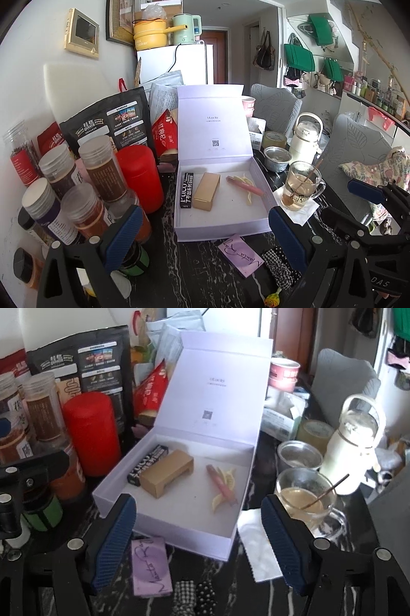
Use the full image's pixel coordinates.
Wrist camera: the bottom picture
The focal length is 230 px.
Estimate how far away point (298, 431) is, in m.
0.543
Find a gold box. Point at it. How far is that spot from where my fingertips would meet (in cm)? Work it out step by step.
Where the fingertips would meet: pixel (200, 498), depth ≈ 12.9 cm
Gold box: pixel (166, 474), depth ≈ 39.5 cm
Forward = object depth - fingertip depth = 39.5 - 12.9 = 26.6 cm
Right of the fingertips ≈ -5.8 cm
Down from the fingertips ≈ 3.1 cm
Straight-line distance = √(forward² + right² + down²) = √(26.6² + (-5.8)² + 3.1²) = 27.4 cm
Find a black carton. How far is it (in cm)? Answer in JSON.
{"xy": [148, 468], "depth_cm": 40.5}
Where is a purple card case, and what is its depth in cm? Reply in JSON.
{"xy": [151, 565], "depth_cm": 27.2}
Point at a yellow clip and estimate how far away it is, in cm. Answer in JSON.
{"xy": [222, 498], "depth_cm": 38.0}
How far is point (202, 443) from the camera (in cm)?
48.1
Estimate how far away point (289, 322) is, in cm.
334.4
